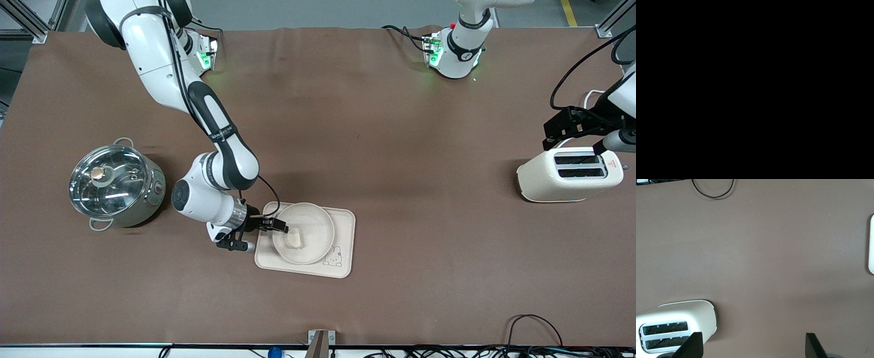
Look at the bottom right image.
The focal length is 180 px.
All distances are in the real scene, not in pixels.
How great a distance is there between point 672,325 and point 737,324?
216 mm

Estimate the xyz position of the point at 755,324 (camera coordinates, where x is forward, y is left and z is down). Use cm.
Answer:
(63.1, -0.1, 20.6)

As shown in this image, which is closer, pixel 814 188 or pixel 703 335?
pixel 703 335

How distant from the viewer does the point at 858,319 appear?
23.75 inches

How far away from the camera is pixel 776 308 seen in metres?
0.625

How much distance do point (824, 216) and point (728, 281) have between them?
1.353ft

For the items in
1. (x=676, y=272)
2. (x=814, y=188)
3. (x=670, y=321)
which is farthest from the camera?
(x=676, y=272)

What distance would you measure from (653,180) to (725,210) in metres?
0.272

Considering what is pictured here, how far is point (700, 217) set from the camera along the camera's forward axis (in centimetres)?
64.0

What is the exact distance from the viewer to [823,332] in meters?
0.613

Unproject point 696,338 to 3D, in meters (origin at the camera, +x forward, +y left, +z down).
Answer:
(0.136, 0.046, 0.055)

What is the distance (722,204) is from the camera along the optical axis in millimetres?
634

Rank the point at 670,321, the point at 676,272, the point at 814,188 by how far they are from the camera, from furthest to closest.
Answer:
1. the point at 676,272
2. the point at 814,188
3. the point at 670,321

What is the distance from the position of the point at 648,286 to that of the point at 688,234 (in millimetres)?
243

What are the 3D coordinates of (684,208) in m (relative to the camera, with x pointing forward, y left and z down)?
(0.644, 0.252, -0.213)

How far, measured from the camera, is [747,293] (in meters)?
0.632

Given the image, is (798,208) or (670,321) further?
(798,208)

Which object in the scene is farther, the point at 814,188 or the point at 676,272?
the point at 676,272

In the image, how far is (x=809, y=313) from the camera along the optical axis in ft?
2.022

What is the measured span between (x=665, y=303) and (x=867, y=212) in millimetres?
795

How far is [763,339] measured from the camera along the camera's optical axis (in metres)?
0.630

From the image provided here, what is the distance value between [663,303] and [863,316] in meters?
0.737

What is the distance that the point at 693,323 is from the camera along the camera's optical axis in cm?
48.4
